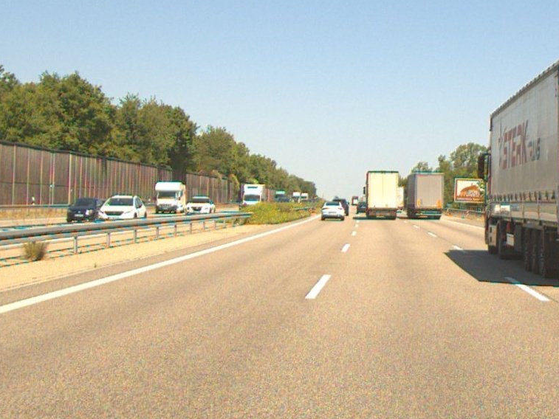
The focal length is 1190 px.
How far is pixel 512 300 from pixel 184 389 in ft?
31.7

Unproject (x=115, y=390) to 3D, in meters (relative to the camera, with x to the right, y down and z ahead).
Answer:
(-1.31, 1.40, 9.88)

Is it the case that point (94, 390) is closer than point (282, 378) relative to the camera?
Yes

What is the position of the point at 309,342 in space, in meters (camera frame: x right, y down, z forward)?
(0.31, 1.35, 12.70)

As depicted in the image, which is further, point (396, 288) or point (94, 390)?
point (396, 288)

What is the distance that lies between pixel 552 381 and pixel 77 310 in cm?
835

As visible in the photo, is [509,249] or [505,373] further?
[509,249]

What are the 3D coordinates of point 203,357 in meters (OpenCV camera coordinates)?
(-0.72, 1.37, 11.77)

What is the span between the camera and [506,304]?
698 inches

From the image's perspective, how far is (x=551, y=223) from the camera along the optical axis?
76.4 feet

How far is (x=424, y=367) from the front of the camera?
35.9 feet

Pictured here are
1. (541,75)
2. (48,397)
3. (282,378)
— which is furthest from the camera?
(541,75)

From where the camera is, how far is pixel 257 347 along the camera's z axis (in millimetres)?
12405

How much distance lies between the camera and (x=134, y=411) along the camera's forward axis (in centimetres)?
864

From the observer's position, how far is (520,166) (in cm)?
2821

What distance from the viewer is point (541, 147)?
24.4m

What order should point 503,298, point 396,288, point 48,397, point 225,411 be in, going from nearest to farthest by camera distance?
1. point 225,411
2. point 48,397
3. point 503,298
4. point 396,288

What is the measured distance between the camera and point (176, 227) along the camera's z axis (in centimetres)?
4945

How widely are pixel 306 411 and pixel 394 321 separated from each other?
6484mm

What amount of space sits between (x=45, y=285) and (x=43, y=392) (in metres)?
11.5

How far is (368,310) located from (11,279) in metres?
8.65

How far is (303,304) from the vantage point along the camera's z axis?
17.6 metres

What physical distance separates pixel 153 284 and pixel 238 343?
898 centimetres
